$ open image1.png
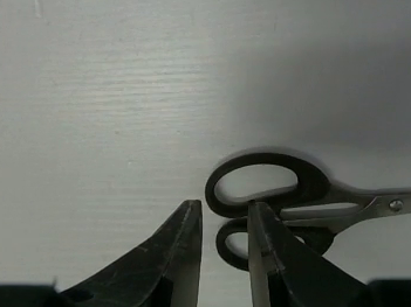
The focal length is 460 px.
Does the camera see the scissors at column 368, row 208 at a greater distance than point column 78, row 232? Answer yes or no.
No.

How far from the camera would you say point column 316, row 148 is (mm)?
182 mm.

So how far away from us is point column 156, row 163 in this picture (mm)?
198 mm.

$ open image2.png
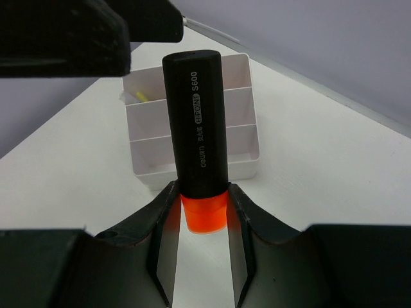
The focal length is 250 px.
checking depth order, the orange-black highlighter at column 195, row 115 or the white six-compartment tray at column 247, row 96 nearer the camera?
The orange-black highlighter.

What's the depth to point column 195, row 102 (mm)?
109 mm.

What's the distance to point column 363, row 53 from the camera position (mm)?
407 mm.

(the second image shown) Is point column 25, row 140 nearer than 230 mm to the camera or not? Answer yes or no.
No.

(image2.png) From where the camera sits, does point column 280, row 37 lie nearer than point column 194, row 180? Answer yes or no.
No.

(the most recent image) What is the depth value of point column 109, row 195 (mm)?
439 mm.

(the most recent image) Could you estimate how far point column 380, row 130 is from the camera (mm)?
433 mm.

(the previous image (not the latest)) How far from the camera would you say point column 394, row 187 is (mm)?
184 mm.

